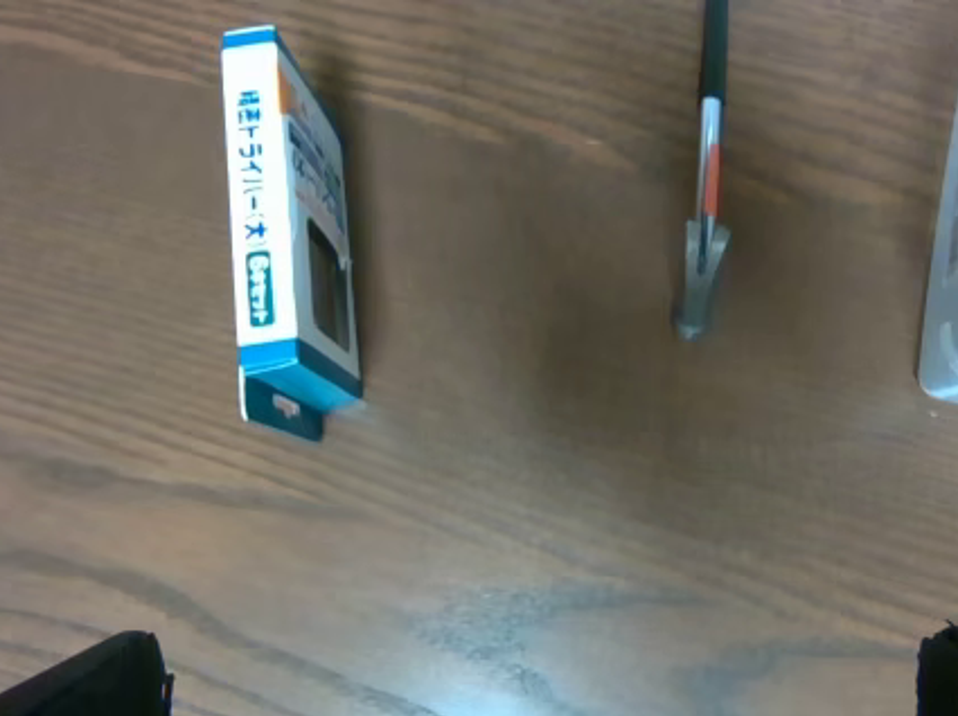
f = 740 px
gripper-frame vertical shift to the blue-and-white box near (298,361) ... 24 mm down.
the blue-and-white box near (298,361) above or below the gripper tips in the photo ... Above.
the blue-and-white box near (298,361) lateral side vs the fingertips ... Left.
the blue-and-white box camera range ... 249 mm.
